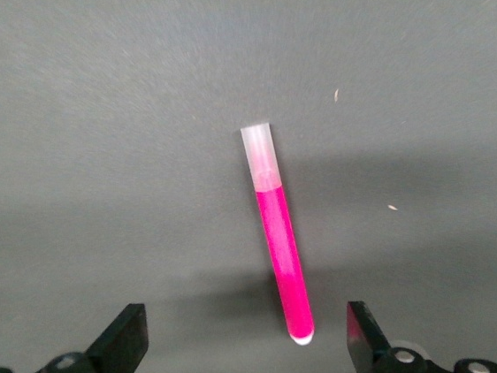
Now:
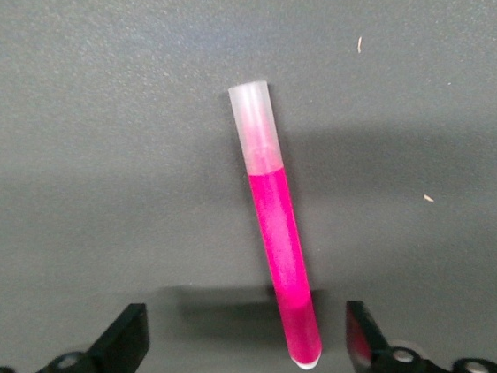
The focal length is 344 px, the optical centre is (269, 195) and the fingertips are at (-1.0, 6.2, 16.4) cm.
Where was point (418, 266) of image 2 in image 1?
[388, 260]
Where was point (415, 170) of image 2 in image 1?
[381, 186]
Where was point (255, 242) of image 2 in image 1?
[260, 243]
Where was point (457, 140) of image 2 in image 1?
[412, 163]
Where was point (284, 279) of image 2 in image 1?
[283, 271]
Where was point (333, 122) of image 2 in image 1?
[319, 151]
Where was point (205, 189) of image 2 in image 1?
[222, 203]
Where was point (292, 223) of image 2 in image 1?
[289, 228]
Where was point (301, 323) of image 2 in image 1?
[297, 306]
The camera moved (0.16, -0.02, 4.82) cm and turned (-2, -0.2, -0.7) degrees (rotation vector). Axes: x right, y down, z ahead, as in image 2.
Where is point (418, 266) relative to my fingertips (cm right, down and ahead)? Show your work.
In image 1: (388, 260)
Lens distortion: small
Without the rotation = (388, 260) rotated by (2, 0.2, 0.7) degrees = (388, 249)
Disparity in x = 388 - 418 = -30 px
Pixels from centre = 388 - 269 = 119 px
Depth = (focal length * move right - pixels from centre * move ahead) / disparity = (344 * 0.16 - 119 * 4.82) / (-30) = (55.04 - 573.58) / (-30) = -518.54 / (-30) = 17.3 cm
Right of the camera = (x - centre x) * depth / focal length = (418 - 269) * 17.3 / 344 = 7.5 cm
Down from the camera = (y - centre y) * depth / focal length = (266 - 195) * 17.3 / 344 = 3.6 cm
From the fingertips = (right, down, depth) - fingertips = (7.5, 3.6, 17.3) - (-1.0, 6.2, 16.4) = (8.5, -2.6, 0.9) cm
Would closing now pinch that exact spot? no
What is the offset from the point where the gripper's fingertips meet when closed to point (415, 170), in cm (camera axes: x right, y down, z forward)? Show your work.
In image 1: (381, 186)
Lens distortion: small
Without the rotation = (381, 186) rotated by (2, 0.2, 0.7) degrees = (383, 175)
Disparity in x = 383 - 415 = -32 px
Pixels from centre = 383 - 269 = 114 px
Depth = (focal length * move right - pixels from centre * move ahead) / disparity = (344 * 0.16 - 114 * 4.82) / (-32) = (55.04 - 549.48) / (-32) = -494.44 / (-32) = 15.5 cm
Right of the camera = (x - centre x) * depth / focal length = (415 - 269) * 15.5 / 344 = 6.6 cm
Down from the camera = (y - centre y) * depth / focal length = (170 - 195) * 15.5 / 344 = -1.1 cm
From the fingertips = (right, down, depth) - fingertips = (6.6, -1.1, 15.5) - (-1.0, 6.2, 16.4) = (7.6, -7.3, -0.9) cm
Would closing now pinch that exact spot? no
